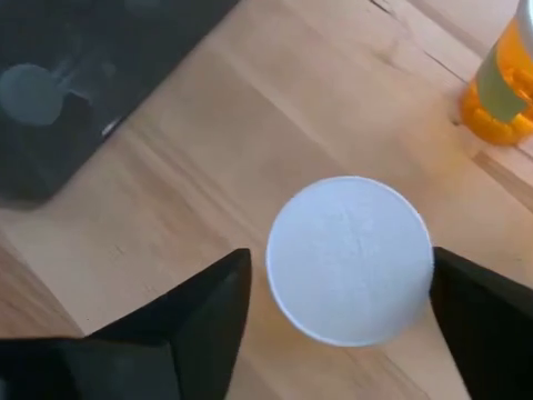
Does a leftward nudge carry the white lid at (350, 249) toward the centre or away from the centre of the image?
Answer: toward the centre
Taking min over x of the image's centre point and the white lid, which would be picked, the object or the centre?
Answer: the centre
